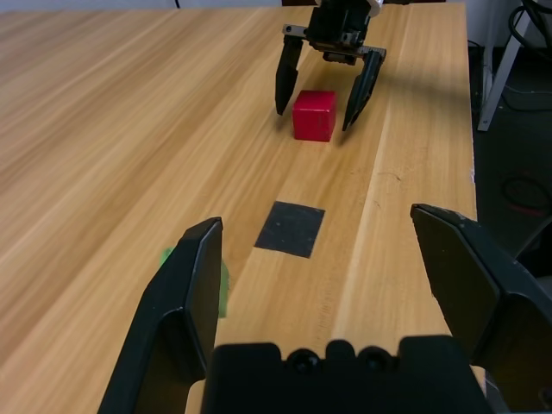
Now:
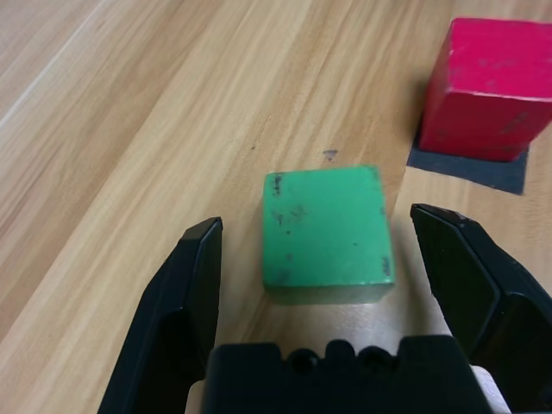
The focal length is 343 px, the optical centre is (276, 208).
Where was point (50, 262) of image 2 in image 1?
[46, 312]
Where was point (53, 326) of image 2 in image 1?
[44, 347]
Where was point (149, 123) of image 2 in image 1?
[116, 232]
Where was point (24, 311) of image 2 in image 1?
[27, 340]
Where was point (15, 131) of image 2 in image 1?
[34, 240]
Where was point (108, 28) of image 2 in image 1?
[98, 180]
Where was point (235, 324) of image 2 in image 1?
hidden
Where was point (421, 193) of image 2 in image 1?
[261, 261]
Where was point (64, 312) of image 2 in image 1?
[51, 339]
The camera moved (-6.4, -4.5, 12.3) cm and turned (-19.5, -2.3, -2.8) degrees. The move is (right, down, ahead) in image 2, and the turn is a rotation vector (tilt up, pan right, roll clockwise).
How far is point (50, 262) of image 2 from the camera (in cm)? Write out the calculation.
Same point in image 1: (46, 312)
Lens distortion: small
With the camera's turn undone = (46, 312) rotated by (19.5, 2.3, 2.8) degrees = (72, 181)
Shift in y = 181 − 262 = -81 px
Pixels from centre = 181 − 208 = -27 px
Depth = (focal length × move down − pixels from centre × move ahead) ÷ shift = (343 × (-4.5) − (-27) × 12.3) ÷ (-81) = (-1543.5 − (-332.1)) ÷ (-81) = -1211.4 ÷ (-81) = 15.0 cm
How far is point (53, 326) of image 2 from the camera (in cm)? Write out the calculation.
Same point in image 1: (44, 347)
Lens distortion: small
With the camera's turn undone = (44, 347) rotated by (19.5, 2.3, 2.8) degrees = (75, 212)
Shift in y = 212 − 326 = -114 px
Pixels from centre = 212 − 208 = 4 px
Depth = (focal length × move down − pixels from centre × move ahead) ÷ shift = (343 × (-4.5) − 4 × 12.3) ÷ (-114) = (-1543.5 − 49.2) ÷ (-114) = -1592.7 ÷ (-114) = 14.0 cm
